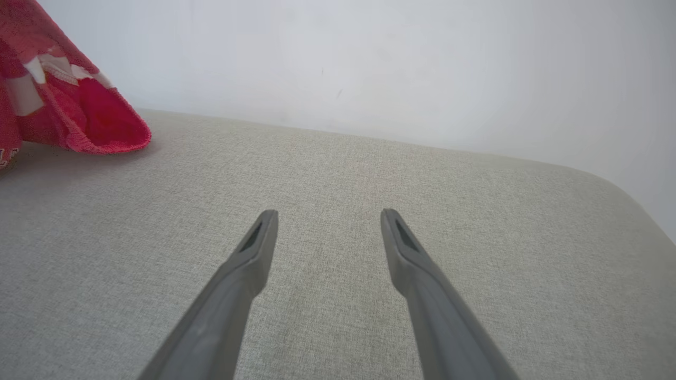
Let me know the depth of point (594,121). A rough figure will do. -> Looks like 41 centimetres.
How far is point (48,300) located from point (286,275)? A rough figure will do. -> Roughly 16 centimetres.
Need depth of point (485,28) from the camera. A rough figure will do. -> Close to 36 centimetres.
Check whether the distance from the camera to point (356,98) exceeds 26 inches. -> No
